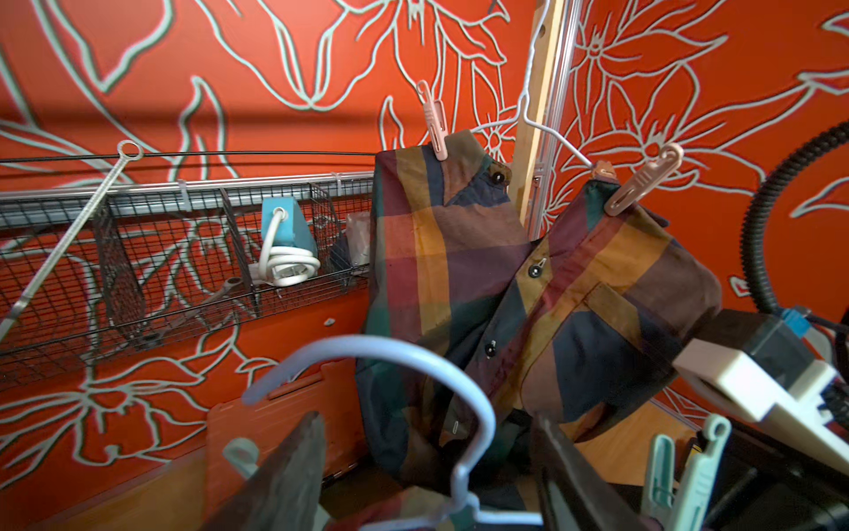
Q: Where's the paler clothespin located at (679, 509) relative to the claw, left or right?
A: right
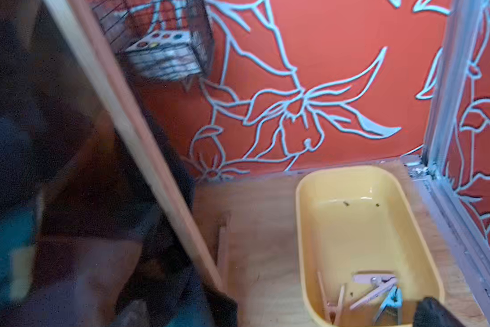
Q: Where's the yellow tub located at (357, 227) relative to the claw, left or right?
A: right
